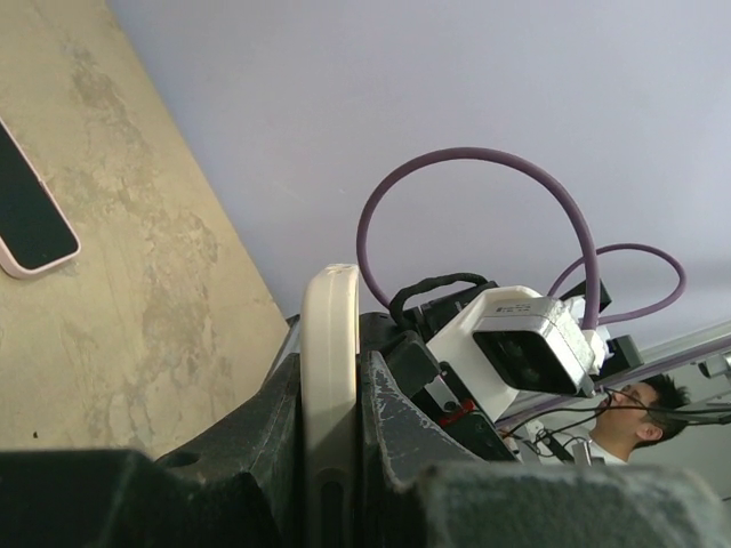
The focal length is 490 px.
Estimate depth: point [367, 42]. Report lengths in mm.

685

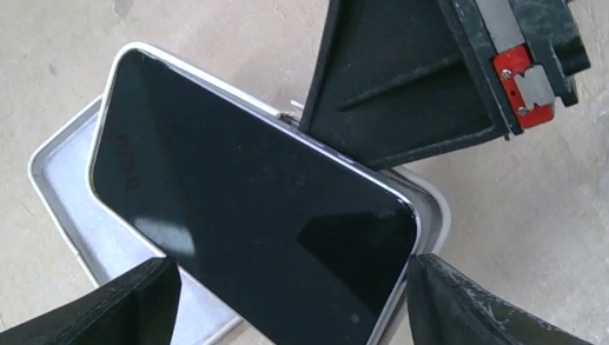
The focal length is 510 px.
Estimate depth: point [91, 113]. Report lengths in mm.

299

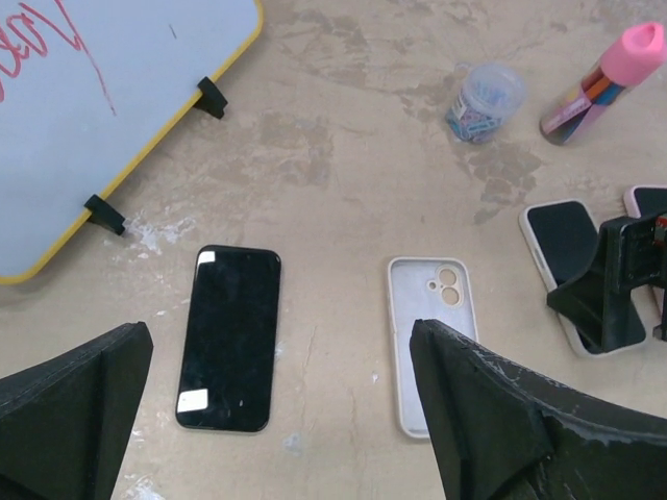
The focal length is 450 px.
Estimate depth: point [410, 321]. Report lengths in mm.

394

